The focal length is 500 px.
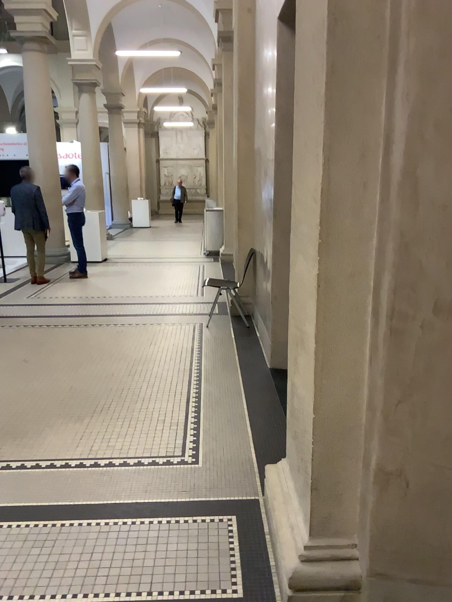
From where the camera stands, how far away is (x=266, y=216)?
4289 mm

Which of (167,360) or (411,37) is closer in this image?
(411,37)

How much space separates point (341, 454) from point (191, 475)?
3.80ft

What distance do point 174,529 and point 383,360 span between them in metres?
1.32

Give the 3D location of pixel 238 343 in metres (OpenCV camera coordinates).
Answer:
(0.10, 0.42, 4.75)

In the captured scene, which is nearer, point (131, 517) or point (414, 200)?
point (414, 200)

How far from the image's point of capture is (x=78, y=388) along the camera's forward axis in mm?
3822

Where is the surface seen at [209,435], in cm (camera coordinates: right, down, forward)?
(-11, 84, 309)

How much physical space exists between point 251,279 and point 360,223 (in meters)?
3.26

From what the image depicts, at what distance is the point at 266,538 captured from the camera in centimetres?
215

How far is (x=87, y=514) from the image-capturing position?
2.36 m

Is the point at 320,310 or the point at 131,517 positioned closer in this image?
the point at 320,310

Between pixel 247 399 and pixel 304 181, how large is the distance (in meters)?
2.12

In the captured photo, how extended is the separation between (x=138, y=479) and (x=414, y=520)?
1473 mm

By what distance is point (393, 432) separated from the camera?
5.18 feet

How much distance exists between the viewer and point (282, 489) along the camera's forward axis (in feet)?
7.05

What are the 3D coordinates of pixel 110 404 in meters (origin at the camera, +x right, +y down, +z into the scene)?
(-0.82, 0.74, 3.53)

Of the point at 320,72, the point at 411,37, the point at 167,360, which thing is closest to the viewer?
the point at 411,37

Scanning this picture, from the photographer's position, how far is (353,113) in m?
1.49

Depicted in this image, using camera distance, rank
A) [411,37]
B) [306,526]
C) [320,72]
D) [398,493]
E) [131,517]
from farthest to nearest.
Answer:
[131,517]
[306,526]
[398,493]
[320,72]
[411,37]

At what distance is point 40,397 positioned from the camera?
3.67m

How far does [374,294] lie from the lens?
158 centimetres

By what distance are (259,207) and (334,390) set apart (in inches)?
120
